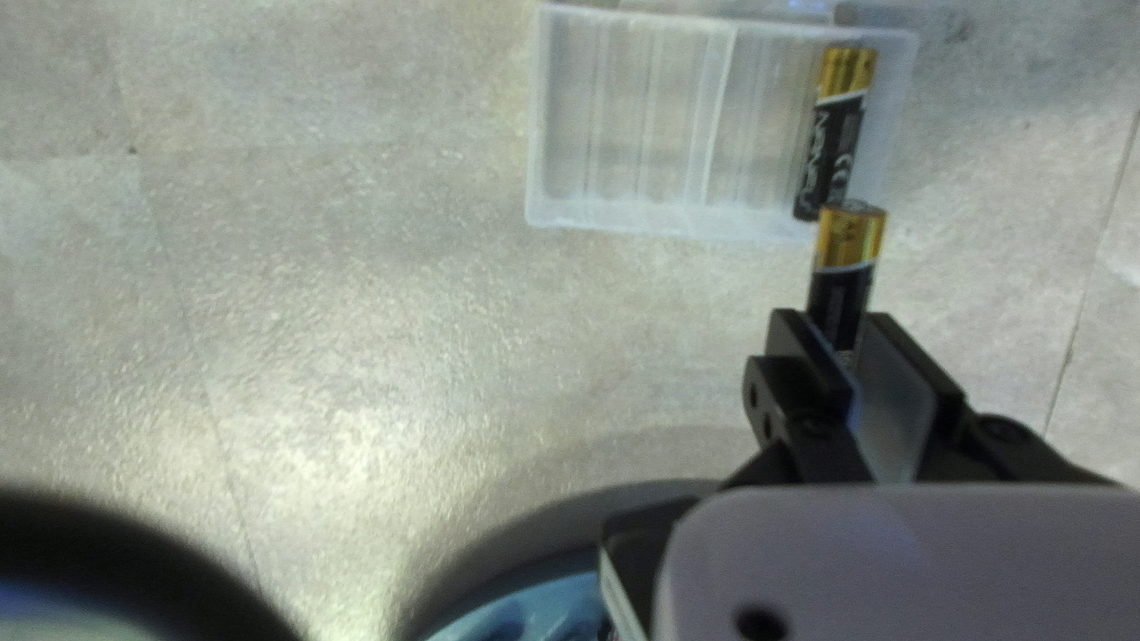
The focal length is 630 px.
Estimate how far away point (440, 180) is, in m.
0.195
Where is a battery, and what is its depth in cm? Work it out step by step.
Location: (849, 61)
Endpoints: (821, 205), (851, 47)
Span in the image = √((851 - 821)² + (205 - 47)²) = 161 px
Actual span ≈ 4.3 cm
Distance = focal length × actual span / span in the image = 630 × 4.3 / 161 = 16.8 cm
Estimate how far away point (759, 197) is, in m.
0.200
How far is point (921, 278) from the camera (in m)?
0.212
